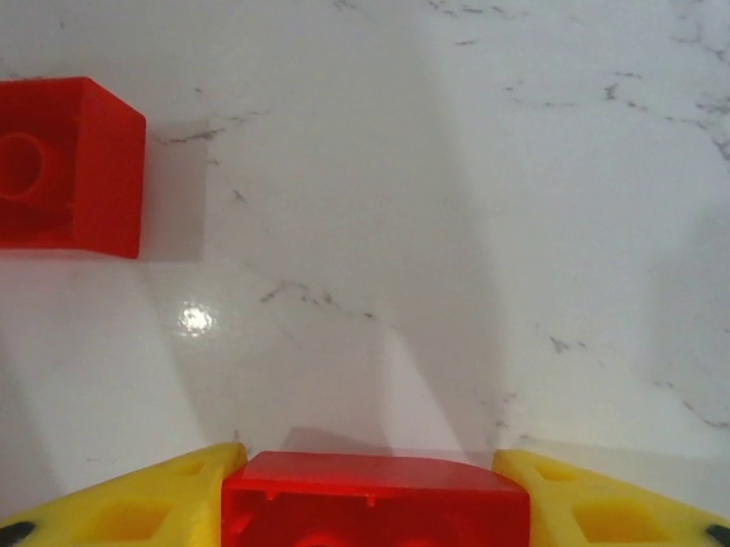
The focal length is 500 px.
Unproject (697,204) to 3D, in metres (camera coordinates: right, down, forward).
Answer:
(0.064, -0.013, 0.095)

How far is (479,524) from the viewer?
76 mm

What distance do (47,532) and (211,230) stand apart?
64mm

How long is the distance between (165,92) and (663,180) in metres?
0.107

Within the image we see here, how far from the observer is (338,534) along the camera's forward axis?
76mm

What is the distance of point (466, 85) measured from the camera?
10.4 centimetres

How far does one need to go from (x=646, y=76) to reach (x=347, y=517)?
0.099 m

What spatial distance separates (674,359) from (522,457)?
0.119 ft

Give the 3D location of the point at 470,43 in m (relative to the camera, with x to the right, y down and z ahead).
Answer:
(0.022, -0.048, 0.104)

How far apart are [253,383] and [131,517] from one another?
0.037 meters

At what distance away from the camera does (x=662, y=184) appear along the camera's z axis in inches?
3.78

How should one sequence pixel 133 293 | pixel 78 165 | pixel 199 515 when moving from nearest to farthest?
pixel 199 515 < pixel 78 165 < pixel 133 293

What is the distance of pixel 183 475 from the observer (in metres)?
0.079

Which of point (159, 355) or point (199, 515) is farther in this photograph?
point (159, 355)

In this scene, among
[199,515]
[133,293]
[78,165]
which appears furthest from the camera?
[133,293]

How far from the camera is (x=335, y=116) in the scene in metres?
0.107

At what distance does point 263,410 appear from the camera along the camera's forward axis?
0.104 m

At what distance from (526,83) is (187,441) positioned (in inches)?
4.05

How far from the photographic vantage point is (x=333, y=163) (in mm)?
107

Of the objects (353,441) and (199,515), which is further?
(353,441)

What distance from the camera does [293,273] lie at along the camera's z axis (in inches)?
4.16

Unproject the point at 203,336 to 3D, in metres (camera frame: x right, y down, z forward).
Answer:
(-0.035, 0.014, 0.107)
